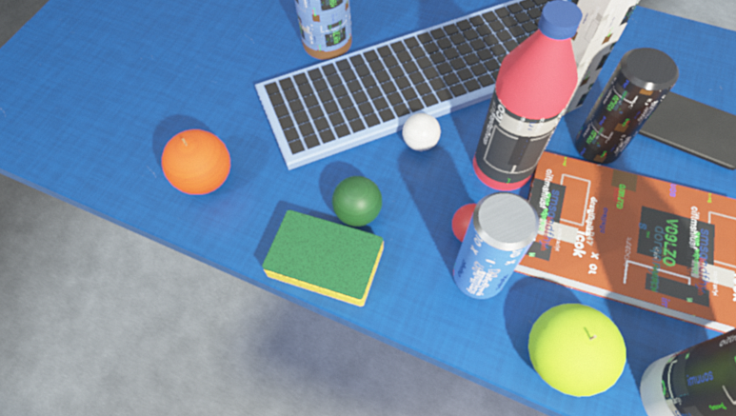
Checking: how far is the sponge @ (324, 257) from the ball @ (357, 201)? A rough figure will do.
7 cm
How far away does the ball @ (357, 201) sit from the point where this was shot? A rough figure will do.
51 cm
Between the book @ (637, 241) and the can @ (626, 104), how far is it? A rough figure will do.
14 cm
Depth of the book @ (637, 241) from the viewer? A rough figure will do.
52 cm
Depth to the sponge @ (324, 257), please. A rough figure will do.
51 cm
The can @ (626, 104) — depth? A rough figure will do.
49 cm
